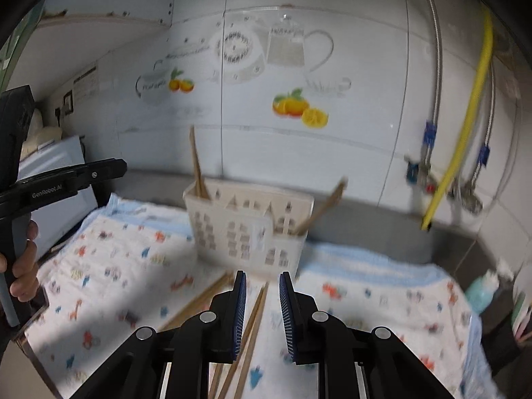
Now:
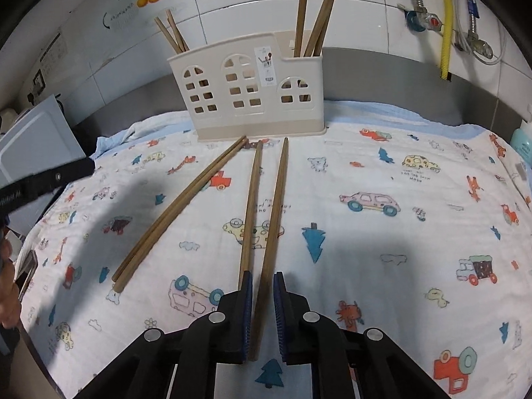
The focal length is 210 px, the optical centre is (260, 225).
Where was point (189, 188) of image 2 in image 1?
[186, 313]
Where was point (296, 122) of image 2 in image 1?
[273, 276]
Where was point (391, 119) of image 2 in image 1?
[357, 268]
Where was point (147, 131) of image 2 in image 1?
[157, 217]
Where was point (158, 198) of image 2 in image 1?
[162, 312]
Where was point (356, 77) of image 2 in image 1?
[340, 226]
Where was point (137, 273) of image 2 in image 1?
hidden
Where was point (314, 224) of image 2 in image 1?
[258, 367]
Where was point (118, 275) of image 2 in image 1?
hidden
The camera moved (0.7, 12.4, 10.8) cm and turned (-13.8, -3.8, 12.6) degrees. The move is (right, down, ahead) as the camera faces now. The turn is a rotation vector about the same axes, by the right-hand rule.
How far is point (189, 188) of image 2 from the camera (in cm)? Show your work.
In image 1: (186, 313)
Lens distortion: too large to triangulate
Depth by eye ≈ 21.5 cm
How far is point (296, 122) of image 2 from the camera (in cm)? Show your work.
In image 1: (273, 276)
Lens distortion: too large to triangulate
Depth by eye ≈ 24.4 cm
